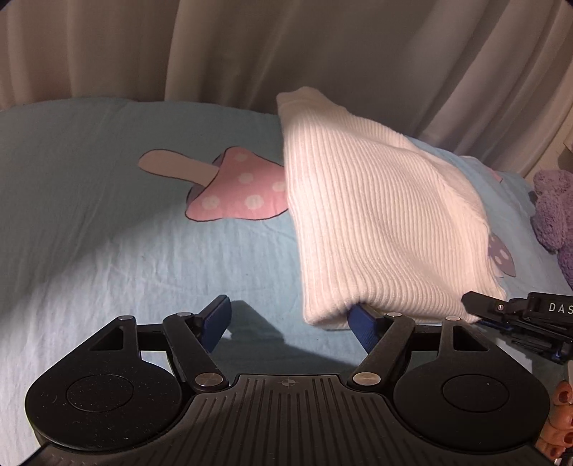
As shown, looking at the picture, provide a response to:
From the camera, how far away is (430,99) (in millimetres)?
440

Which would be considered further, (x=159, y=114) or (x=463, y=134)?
(x=463, y=134)

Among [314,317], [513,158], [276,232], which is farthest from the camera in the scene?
[513,158]

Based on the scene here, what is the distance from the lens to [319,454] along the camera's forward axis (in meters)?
0.038

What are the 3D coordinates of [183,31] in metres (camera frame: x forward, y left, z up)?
(0.265, 0.140, 0.275)

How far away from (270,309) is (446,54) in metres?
0.523

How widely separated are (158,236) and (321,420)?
0.571 feet

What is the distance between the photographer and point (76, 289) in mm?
134

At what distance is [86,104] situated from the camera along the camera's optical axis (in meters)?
0.270

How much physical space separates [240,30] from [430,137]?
447 millimetres

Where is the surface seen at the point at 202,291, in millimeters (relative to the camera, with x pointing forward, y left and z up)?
(169, 56, -36)

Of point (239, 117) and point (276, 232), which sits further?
point (239, 117)

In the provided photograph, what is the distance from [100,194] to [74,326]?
116 mm

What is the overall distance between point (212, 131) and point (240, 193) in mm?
101

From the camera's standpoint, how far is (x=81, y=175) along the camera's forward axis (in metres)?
0.194

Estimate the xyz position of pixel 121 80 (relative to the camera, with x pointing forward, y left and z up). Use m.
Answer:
(0.315, 0.264, 0.247)

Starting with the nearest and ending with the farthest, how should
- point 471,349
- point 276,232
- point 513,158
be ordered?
point 471,349, point 276,232, point 513,158

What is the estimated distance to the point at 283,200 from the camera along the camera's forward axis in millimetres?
239

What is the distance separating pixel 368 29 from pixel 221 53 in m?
0.236

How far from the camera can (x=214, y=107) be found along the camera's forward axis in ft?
1.028

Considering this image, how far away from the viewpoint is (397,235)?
0.177m

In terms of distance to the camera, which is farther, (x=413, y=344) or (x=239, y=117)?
(x=239, y=117)

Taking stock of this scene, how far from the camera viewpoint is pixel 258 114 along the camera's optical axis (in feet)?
1.064
